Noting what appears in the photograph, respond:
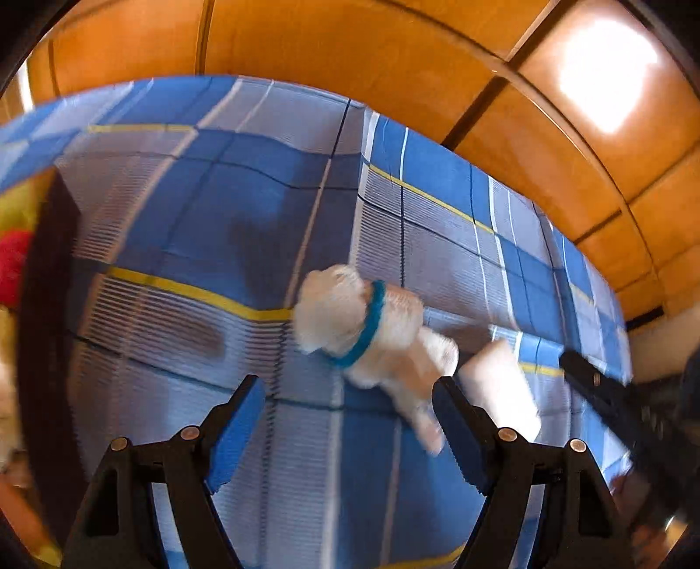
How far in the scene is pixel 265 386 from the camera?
0.449 ft

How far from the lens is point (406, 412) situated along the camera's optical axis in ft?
0.454

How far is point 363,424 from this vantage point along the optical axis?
143mm

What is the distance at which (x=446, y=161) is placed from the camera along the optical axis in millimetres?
269

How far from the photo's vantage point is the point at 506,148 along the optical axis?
30.0 cm

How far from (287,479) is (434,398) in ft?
0.289

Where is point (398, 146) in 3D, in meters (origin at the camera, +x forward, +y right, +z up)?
(0.249, 0.054, 0.170)

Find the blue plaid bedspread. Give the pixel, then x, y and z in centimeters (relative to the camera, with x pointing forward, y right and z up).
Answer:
[197,210], at (15.6, -10.4, 6.6)

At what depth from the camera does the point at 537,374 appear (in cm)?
22.4

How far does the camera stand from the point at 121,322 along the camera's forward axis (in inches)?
4.54

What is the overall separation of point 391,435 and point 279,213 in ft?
0.541

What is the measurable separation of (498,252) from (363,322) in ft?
0.754

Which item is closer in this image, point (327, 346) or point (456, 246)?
point (327, 346)

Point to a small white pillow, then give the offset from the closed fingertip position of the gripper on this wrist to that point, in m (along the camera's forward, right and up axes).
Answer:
(499, 385), offset (0.043, 0.114, -0.025)

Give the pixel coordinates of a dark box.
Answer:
[48, 307]

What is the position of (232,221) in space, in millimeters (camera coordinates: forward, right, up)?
(163, -78, 57)

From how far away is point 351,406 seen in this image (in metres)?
0.145

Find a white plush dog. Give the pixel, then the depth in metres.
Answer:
[363, 333], 0.114 metres

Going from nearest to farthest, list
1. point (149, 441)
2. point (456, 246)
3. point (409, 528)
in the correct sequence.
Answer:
1. point (149, 441)
2. point (409, 528)
3. point (456, 246)

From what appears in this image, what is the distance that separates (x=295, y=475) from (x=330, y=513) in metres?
0.031

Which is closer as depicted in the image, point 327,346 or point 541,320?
point 327,346
